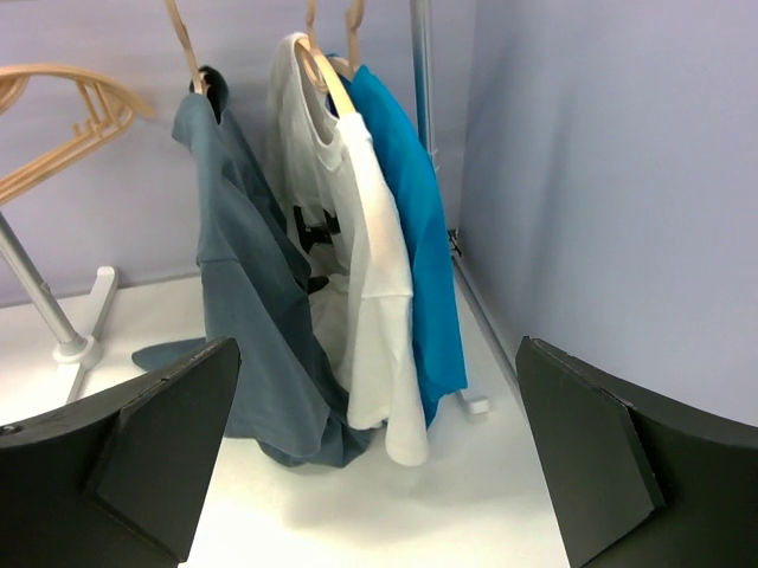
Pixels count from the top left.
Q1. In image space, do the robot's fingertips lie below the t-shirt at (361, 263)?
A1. Yes.

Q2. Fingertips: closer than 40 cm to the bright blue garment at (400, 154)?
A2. Yes.

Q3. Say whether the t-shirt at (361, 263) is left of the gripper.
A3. Yes.

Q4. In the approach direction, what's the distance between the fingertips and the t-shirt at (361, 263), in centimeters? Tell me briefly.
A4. The axial distance from the jaws to the t-shirt at (361, 263) is 17.2 cm.

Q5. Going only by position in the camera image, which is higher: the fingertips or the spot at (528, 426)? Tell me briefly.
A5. The fingertips are higher in the camera image.

